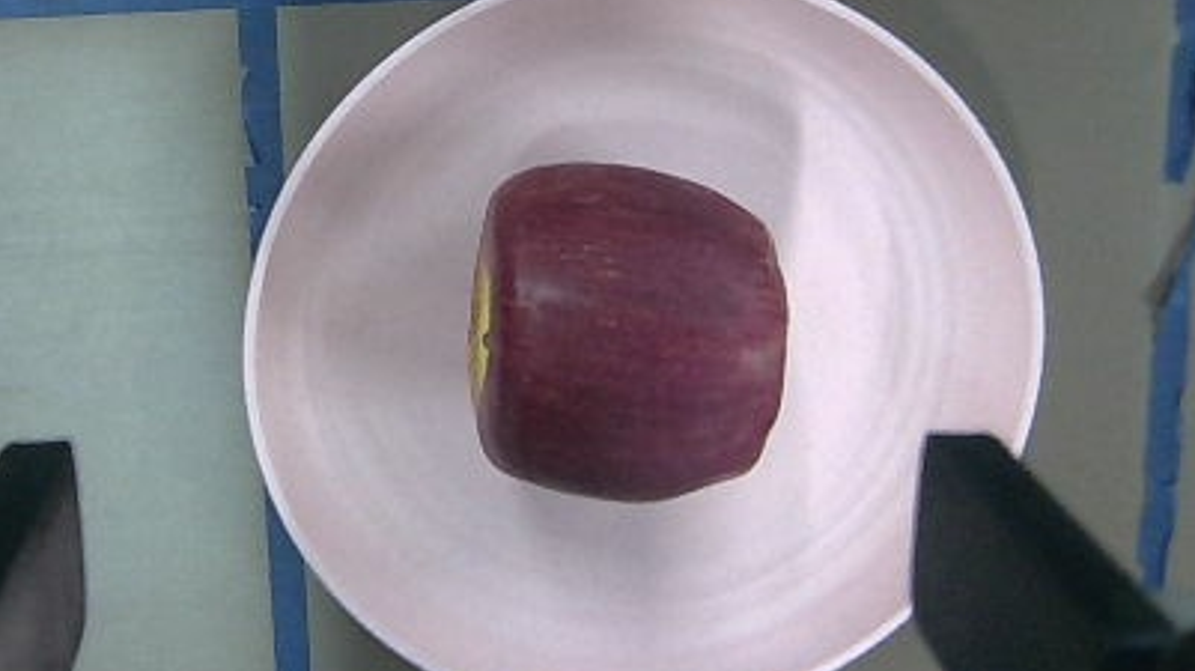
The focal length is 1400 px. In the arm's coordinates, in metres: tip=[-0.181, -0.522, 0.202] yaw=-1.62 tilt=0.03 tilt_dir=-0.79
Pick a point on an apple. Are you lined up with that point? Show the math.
Apple: pixel (630, 290)
Spot straight below the gripper: (440, 148)
Gap right in the image: about 0.037 m
Gap up in the image: about -0.017 m
Image right, in the arm's axes = (cos(yaw), sin(yaw)) = (cos(-1.62), sin(-1.62)) = (-0.049, -0.999)
Image up, in the arm's axes = (-sin(yaw), cos(yaw)) = (0.999, -0.049)
Move = gap right * image right + gap up * image up = 0.037 * (-0.049, -0.999) + (-0.017) * (0.999, -0.049) = (-0.019, -0.036) m
Goal = tip + move = (-0.181, -0.522) + (-0.019, -0.036) = (-0.200, -0.558) m
Length of the move = sqrt((-0.019)^2 + (-0.036)^2) = 0.041 m
Lined up (within 0.02 m)? 0.041 >= 0.02, so no
